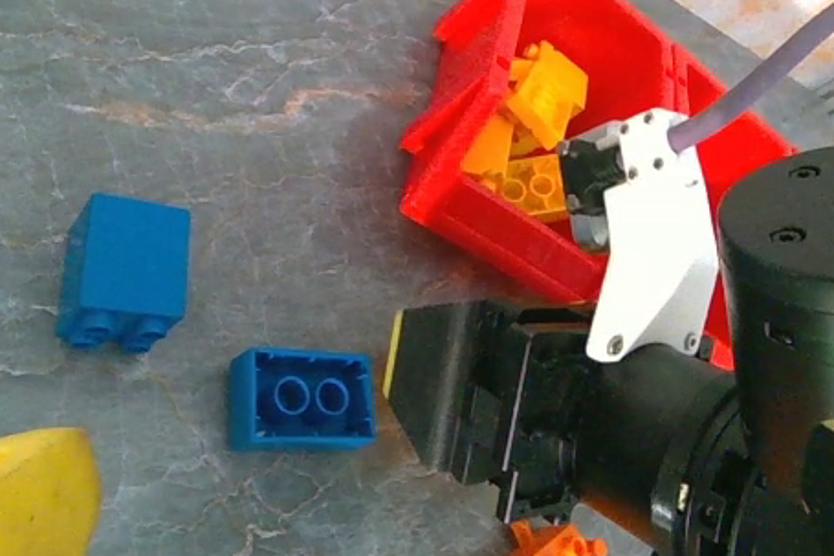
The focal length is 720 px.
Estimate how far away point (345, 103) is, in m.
0.356
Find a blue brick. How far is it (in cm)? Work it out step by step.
Pixel: (125, 266)
Edges: (117, 341), (135, 201)
Size in pixels = √((135 − 117)² + (341 − 201)²) = 141 px
True size ≈ 4.6 cm
Depth = focal length × true size / size in pixels = 720 × 4.6 / 141 = 23.5 cm
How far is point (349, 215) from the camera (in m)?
0.327
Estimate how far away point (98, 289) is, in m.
0.215
